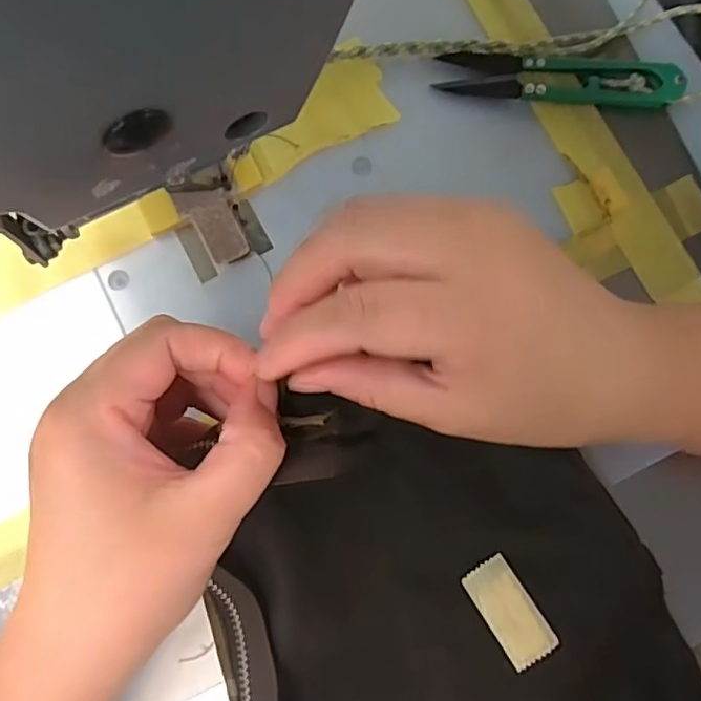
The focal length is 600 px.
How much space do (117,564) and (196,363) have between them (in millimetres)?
64

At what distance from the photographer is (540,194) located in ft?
0.876

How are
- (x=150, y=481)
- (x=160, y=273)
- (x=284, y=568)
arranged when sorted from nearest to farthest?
(x=150, y=481)
(x=284, y=568)
(x=160, y=273)

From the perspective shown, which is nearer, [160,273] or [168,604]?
[168,604]

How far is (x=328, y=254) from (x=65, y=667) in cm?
13.9

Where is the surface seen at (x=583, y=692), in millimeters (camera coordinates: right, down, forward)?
(84, 124, 221)

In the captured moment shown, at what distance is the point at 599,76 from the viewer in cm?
27.0

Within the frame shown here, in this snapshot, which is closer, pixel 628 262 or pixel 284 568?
pixel 284 568

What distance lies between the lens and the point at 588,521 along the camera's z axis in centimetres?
22.5

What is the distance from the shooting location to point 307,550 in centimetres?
21.5

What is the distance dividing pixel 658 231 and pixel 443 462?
136mm

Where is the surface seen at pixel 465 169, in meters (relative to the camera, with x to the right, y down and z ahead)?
(0.051, -0.080, 0.268)

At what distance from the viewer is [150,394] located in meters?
0.186

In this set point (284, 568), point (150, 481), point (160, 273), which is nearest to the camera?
point (150, 481)

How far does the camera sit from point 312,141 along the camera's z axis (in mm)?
268

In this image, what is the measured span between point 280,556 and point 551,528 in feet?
0.333

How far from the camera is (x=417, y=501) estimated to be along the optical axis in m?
0.237

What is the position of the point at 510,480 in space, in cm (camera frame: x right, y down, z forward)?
(6.2, 5.0, 23.6)

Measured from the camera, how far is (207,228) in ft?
0.835

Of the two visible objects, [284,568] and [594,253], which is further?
[594,253]

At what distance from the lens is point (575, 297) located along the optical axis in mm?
196

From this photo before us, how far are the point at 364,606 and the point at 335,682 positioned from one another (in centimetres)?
2.8

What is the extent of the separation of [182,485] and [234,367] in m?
0.042
